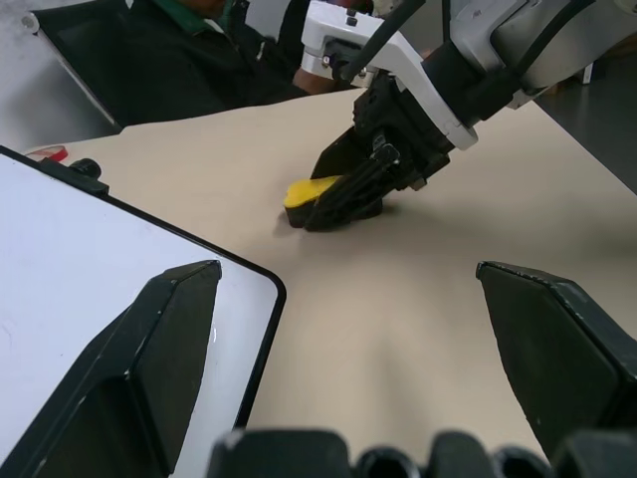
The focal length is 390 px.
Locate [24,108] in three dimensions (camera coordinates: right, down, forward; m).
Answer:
(-0.655, -0.296, 0.856)

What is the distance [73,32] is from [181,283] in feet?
3.122

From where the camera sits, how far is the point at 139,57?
2.658 feet

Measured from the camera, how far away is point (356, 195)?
0.273 meters

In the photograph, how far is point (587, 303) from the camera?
0.069 meters

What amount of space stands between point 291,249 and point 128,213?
11.5 cm

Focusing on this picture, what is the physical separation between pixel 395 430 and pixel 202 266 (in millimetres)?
125

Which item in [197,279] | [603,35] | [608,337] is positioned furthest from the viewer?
[603,35]

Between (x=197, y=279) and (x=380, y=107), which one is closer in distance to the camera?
(x=197, y=279)

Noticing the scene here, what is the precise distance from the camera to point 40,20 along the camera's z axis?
2.482 ft

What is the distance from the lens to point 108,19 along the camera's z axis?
805 millimetres

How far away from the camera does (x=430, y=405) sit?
0.577ft

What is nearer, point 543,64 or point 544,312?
point 544,312

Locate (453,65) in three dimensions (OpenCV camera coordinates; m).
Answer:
(0.075, -0.098, 0.215)

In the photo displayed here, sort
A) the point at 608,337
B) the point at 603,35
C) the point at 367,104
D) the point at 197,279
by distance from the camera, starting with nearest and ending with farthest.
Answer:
the point at 608,337, the point at 197,279, the point at 603,35, the point at 367,104

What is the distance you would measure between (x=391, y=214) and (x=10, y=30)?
40.78 inches

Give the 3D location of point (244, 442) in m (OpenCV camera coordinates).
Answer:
(-0.009, 0.024, 0.046)

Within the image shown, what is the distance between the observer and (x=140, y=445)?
0.064 m

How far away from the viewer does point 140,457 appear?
0.064 meters

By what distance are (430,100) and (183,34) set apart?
79.9 cm

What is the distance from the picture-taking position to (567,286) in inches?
2.89

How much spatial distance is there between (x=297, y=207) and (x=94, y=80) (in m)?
0.759
